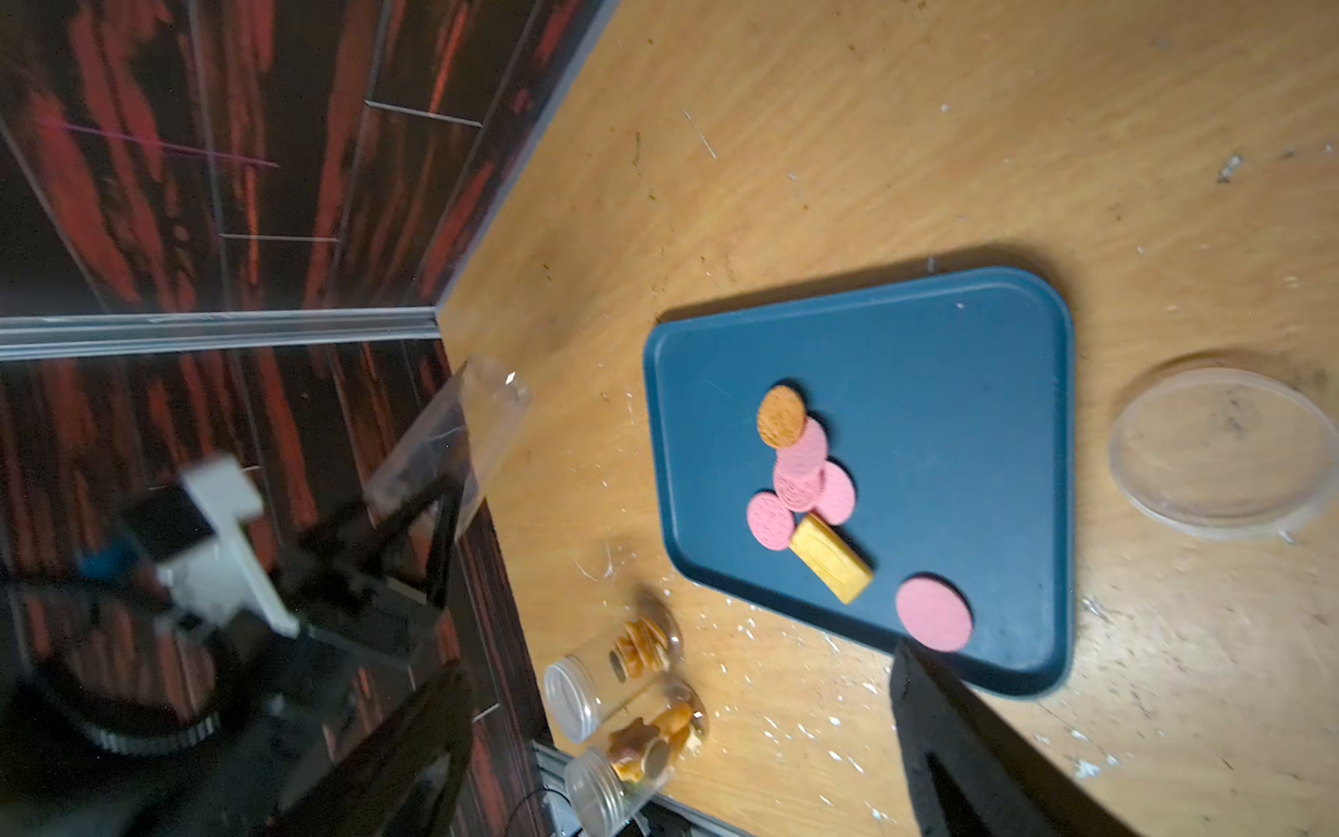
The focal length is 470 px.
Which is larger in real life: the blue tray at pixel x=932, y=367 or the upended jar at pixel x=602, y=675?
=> blue tray
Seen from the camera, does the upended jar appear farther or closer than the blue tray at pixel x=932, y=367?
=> farther
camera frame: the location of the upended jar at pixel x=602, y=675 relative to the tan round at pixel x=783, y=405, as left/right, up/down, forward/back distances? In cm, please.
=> left 14.4 / down 22.7 / forward 9.1
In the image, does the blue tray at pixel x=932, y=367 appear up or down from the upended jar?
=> up
